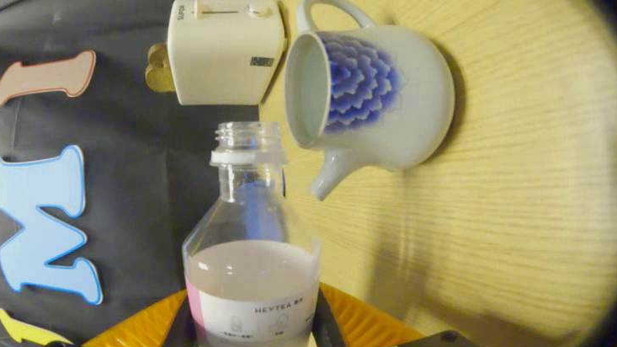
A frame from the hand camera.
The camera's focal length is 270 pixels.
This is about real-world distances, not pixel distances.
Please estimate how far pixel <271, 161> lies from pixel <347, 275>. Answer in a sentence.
The actual distance between pixel <271, 161> and pixel <347, 275> is close to 210mm.
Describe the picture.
An orange gripper holds an uncapped plastic bottle of pale liquid near a white and blue teapot and a small cream toaster on a light wooden table, with coloured letters on a dark backdrop behind, all seen sideways.
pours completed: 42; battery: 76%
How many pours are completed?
42 pours have been completed.
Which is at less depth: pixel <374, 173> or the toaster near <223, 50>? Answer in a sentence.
The nearer to the camera, of pixel <374, 173> and the toaster near <223, 50>, is pixel <374, 173>.
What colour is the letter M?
The letter M is light blue.
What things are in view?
I can see a clear bottle, a teapot with no lid, a small cream toaster, cut-out letters on a dark backdrop, orange gripper fingers and a wooden table.
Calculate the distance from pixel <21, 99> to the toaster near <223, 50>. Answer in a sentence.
The vector from pixel <21, 99> to the toaster near <223, 50> has a length of 556mm.
